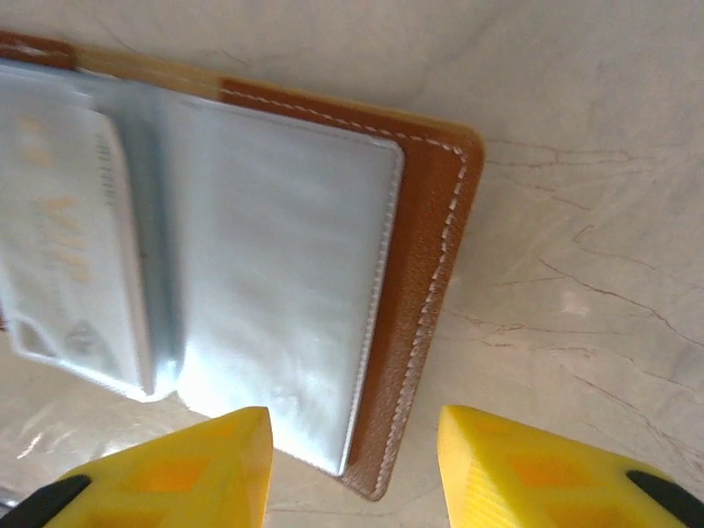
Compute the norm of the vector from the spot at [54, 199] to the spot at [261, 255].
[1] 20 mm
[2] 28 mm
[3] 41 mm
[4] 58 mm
[4] 58 mm
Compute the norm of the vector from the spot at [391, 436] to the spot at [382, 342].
28 mm
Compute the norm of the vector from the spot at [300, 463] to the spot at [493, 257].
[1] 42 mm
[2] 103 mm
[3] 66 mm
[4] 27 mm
[2] 103 mm
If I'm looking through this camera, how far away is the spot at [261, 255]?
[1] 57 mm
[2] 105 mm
[2] 105 mm
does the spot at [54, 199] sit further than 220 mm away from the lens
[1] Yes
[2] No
[2] No
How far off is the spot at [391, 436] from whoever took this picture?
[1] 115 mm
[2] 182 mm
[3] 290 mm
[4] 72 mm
[1] 115 mm
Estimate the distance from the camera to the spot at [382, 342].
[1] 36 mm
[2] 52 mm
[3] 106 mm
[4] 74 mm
[3] 106 mm
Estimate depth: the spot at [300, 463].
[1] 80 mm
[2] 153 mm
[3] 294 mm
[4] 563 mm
[2] 153 mm
